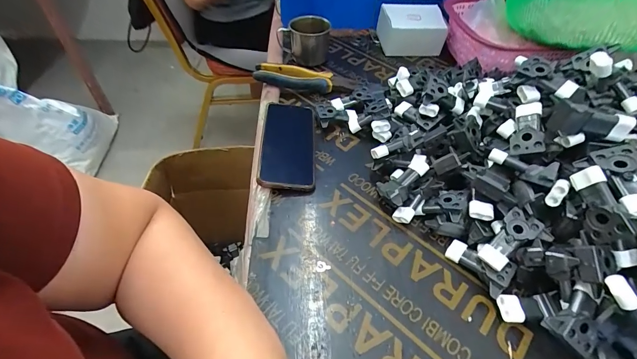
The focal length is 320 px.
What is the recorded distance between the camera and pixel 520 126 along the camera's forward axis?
36.7 centimetres

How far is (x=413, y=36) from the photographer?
2.036 ft

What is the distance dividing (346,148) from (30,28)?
134.5 cm

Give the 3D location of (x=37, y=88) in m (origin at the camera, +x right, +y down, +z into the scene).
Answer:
(-1.177, -0.380, 1.332)

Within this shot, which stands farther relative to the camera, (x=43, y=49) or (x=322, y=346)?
(x=43, y=49)

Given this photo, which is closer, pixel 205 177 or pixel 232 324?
pixel 232 324

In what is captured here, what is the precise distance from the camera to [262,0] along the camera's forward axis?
95.0 centimetres

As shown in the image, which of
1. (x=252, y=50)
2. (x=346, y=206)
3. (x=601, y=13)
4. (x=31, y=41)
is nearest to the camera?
(x=346, y=206)

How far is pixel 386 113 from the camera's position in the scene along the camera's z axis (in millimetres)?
460

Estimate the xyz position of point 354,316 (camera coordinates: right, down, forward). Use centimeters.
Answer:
(3.6, 13.9, 32.4)

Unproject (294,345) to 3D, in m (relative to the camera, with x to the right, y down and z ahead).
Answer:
(-0.023, 0.159, 0.306)

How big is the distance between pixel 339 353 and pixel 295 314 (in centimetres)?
5.5

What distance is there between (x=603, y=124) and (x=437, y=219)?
0.597ft

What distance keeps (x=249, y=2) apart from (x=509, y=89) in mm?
809

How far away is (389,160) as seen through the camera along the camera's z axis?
42.8 centimetres

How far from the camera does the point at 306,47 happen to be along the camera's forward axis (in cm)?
61.7

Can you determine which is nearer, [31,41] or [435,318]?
[435,318]

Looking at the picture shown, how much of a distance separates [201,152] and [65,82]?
3.584ft

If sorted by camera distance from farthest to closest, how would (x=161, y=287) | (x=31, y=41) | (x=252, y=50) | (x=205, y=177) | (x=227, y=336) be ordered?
(x=31, y=41), (x=252, y=50), (x=205, y=177), (x=161, y=287), (x=227, y=336)

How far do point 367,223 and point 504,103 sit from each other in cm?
22.7

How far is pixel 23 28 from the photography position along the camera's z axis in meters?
1.147

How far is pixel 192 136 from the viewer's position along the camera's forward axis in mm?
1489

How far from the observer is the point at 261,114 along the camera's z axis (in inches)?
19.29
